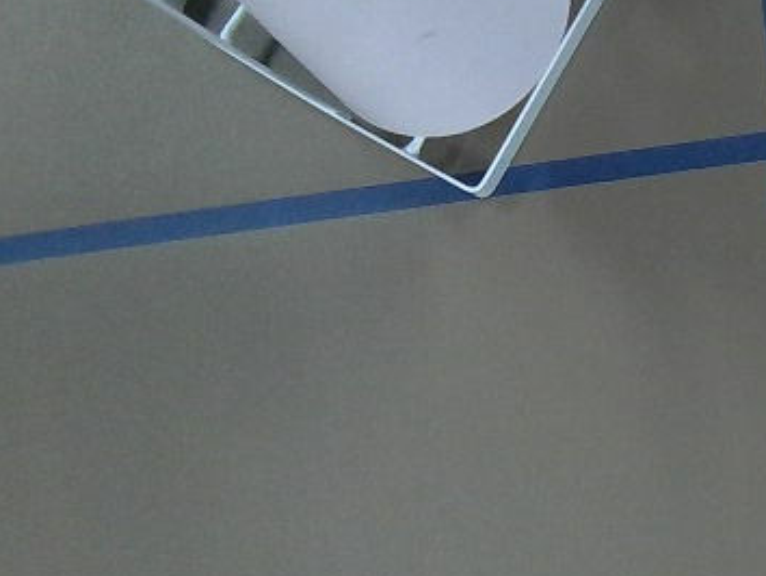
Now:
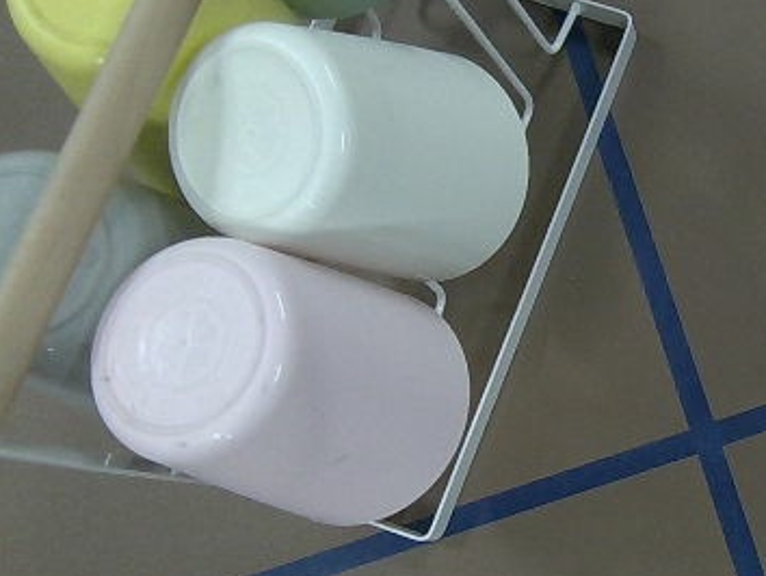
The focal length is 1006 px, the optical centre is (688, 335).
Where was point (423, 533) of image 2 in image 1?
[472, 186]
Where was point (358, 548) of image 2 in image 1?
[399, 191]
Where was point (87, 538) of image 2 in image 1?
[102, 126]
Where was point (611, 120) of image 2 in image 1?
out of view
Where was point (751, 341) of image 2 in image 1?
out of view
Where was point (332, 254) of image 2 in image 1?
out of view
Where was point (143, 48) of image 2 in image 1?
out of view
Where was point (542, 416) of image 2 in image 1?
[618, 85]
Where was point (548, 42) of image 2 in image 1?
out of view
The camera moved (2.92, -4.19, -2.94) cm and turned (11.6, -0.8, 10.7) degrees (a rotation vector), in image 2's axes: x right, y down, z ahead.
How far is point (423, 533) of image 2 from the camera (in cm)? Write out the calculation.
In image 1: (472, 186)
Lens distortion: small
With the camera's turn undone = (472, 186) rotated by (-11.6, 0.8, -10.7) degrees = (483, 431)
Parallax in y = 431 - 533 = -102 px
Pixels from centre = 431 - 335 = 96 px
Depth = (focal length × move down - pixels from centre × move ahead) / parallax = (1006 × (-4.19) - 96 × (-2.94)) / (-102) = (-4215.14 - (-282.24)) / (-102) = -3932.9 / (-102) = 38.6 cm
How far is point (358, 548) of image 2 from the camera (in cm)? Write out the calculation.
In image 1: (399, 191)
Lens distortion: small
With the camera's turn undone = (399, 191) rotated by (-11.6, 0.8, -10.7) degrees = (412, 449)
Parallax in y = 449 - 548 = -99 px
Pixels from centre = 449 - 335 = 114 px
Depth = (focal length × move down - pixels from centre × move ahead) / parallax = (1006 × (-4.19) - 114 × (-2.94)) / (-99) = (-4215.14 - (-335.16)) / (-99) = -3879.98 / (-99) = 39.2 cm
